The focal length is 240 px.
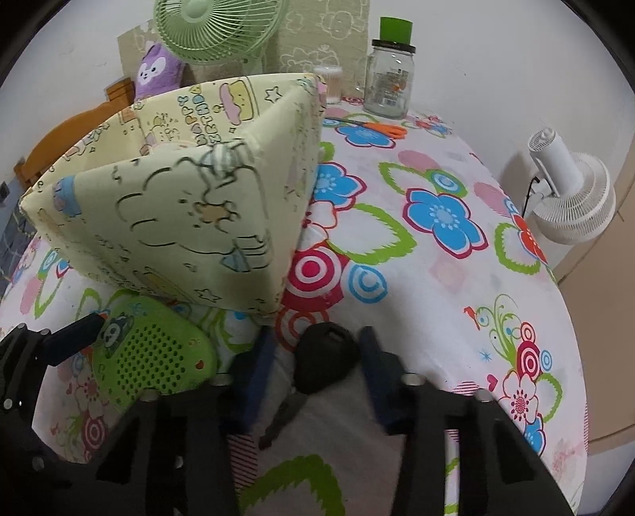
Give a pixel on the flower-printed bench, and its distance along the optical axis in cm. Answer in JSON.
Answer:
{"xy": [457, 277], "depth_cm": 15.0}

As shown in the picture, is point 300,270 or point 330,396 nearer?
point 330,396

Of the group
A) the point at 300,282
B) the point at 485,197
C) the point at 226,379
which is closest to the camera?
the point at 226,379

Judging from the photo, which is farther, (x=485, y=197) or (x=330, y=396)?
(x=485, y=197)

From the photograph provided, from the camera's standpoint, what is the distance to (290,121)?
3.40 inches

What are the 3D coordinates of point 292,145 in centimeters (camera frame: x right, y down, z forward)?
(-1.0, -5.5, 9.6)

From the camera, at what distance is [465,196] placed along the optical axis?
8.25 inches

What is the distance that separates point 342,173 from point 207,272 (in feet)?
0.565

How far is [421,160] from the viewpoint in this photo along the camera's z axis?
9.72 inches

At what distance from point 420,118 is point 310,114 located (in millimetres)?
365

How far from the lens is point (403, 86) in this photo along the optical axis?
289 mm

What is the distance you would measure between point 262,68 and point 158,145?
0.867 feet

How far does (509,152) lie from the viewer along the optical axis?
45.4 centimetres

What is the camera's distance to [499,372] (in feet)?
0.358

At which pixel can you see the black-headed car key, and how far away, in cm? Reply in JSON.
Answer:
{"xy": [326, 357], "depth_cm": 11.4}

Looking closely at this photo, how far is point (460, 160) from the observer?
0.262 meters

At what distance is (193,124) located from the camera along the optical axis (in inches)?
6.80

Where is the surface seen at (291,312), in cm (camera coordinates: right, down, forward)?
(-1.4, 2.3, 13.6)
